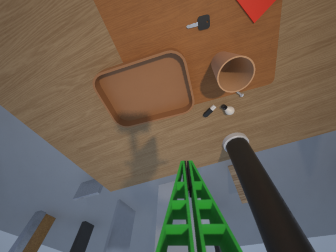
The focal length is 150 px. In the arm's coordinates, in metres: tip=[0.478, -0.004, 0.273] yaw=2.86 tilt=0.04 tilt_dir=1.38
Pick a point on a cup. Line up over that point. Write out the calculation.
Cup: pixel (232, 71)
Going straight down, the gripper lands at: (175, 70)
Error right in the picture ≈ 0.144 m
Error up in the picture ≈ -0.003 m
Picture right, in the arm's axes = (cos(yaw), sin(yaw)) = (cos(2.86), sin(2.86)) = (-0.961, 0.278)
Picture up, in the arm's axes = (-sin(yaw), cos(yaw)) = (-0.278, -0.961)
Move = error right * picture right + error up * picture up = 0.144 * (-0.961, 0.278) + (-0.003) * (-0.278, -0.961) = (-0.138, 0.043) m
Goal = tip + move = (0.478, -0.004) + (-0.138, 0.043) = (0.340, 0.039) m
Distance to move = sqrt((-0.138)^2 + 0.043^2) = 0.145 m
Already lined up (within 0.02 m)? 0.145 >= 0.02, so no
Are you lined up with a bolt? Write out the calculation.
Bolt: pixel (240, 94)
Going straight down, the gripper lands at: (175, 70)
Error right in the picture ≈ 0.188 m
Error up in the picture ≈ -0.080 m
Picture right, in the arm's axes = (cos(yaw), sin(yaw)) = (cos(2.86), sin(2.86)) = (-0.961, 0.278)
Picture up, in the arm's axes = (-sin(yaw), cos(yaw)) = (-0.278, -0.961)
Move = error right * picture right + error up * picture up = 0.188 * (-0.961, 0.278) + (-0.080) * (-0.278, -0.961) = (-0.158, 0.129) m
Goal = tip + move = (0.478, -0.004) + (-0.158, 0.129) = (0.320, 0.125) m
Distance to move = sqrt((-0.158)^2 + 0.129^2) = 0.204 m
Lined up (within 0.02 m)? 0.204 >= 0.02, so no
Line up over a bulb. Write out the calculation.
Bulb: pixel (227, 109)
Going straight down, the gripper lands at: (175, 70)
Error right in the picture ≈ 0.155 m
Error up in the picture ≈ -0.122 m
Picture right, in the arm's axes = (cos(yaw), sin(yaw)) = (cos(2.86), sin(2.86)) = (-0.961, 0.278)
Picture up, in the arm's axes = (-sin(yaw), cos(yaw)) = (-0.278, -0.961)
Move = error right * picture right + error up * picture up = 0.155 * (-0.961, 0.278) + (-0.122) * (-0.278, -0.961) = (-0.115, 0.160) m
Goal = tip + move = (0.478, -0.004) + (-0.115, 0.160) = (0.363, 0.156) m
Distance to move = sqrt((-0.115)^2 + 0.160^2) = 0.197 m
Already lined up (within 0.02 m)? 0.197 >= 0.02, so no
